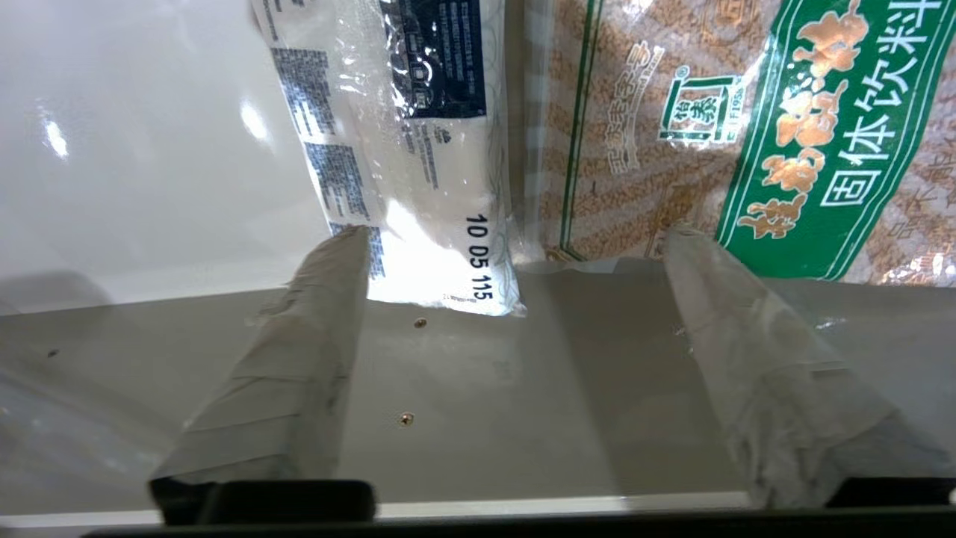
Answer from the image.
check: width of the green label at x=710, y=120 < 70 millimetres? yes
How far into the scene is the green label at x=710, y=120, counting from the camera? [mm] No need to be exact. Don't use digits. one hundred ninety-eight millimetres
